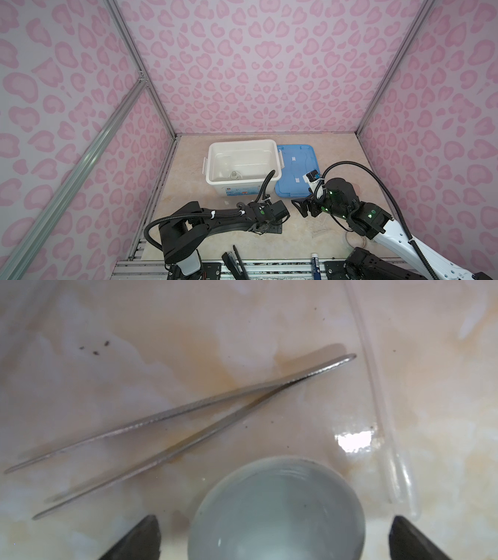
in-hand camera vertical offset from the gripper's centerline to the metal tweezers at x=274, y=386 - Up 41 millimetres
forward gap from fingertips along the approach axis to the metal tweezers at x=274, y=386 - 32 millimetres
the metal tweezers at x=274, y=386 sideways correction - Right 2 millimetres
